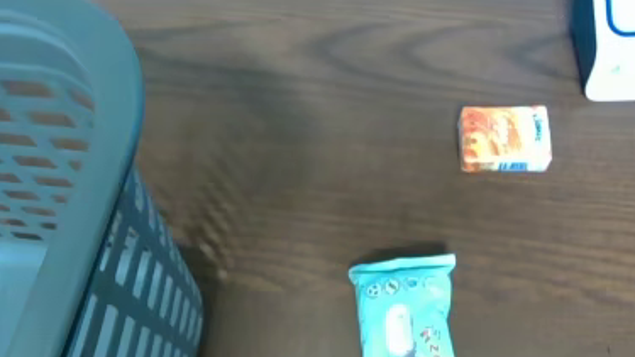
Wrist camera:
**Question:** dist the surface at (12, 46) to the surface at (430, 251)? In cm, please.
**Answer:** 33.5 centimetres.

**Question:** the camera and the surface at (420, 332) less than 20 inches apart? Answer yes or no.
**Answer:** Yes.

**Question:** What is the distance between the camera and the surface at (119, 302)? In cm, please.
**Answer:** 25.2 centimetres.

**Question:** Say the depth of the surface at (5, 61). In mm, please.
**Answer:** 251 millimetres.

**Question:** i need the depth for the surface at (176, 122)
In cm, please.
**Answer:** 54.6 centimetres.

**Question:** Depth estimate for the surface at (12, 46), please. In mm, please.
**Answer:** 241 millimetres.

